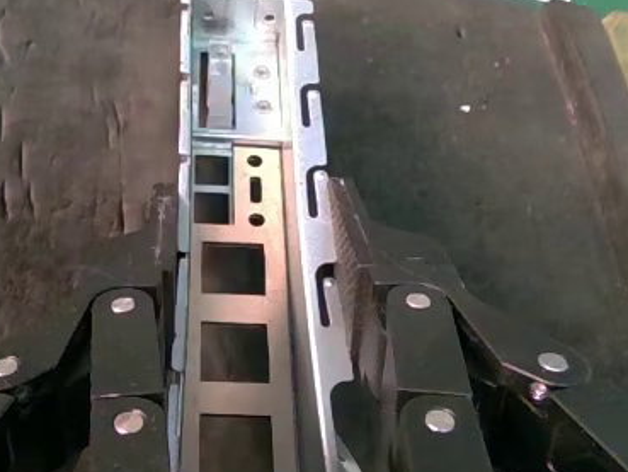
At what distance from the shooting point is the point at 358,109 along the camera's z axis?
23.3 cm

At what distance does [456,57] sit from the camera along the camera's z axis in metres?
0.265

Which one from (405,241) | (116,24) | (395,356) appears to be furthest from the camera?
(116,24)

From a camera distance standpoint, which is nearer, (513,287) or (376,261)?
(376,261)

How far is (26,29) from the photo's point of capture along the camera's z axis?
7.26 inches

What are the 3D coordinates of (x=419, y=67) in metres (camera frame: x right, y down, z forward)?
(0.035, -0.057, 0.254)

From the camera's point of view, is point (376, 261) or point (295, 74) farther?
point (295, 74)

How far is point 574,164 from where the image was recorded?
0.881 ft

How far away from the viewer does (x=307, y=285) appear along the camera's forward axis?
0.153 metres

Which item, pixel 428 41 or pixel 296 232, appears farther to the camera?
pixel 428 41

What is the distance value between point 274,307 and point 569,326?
0.113m

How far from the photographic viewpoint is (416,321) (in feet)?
0.387

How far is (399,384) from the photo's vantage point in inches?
4.07

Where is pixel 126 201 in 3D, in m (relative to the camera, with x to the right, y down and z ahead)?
(-0.047, -0.008, 0.179)

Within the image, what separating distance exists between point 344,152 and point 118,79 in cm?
7.0

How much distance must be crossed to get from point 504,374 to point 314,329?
44mm

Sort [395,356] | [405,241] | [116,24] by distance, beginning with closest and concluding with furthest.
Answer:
[395,356], [405,241], [116,24]

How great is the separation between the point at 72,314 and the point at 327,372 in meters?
0.051

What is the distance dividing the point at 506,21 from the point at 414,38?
47 mm

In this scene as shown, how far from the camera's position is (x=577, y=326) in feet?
0.776

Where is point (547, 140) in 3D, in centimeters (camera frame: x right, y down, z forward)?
(7.9, -3.3, 26.7)

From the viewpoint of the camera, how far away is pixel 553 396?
0.107m

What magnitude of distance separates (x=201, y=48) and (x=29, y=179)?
0.058 m
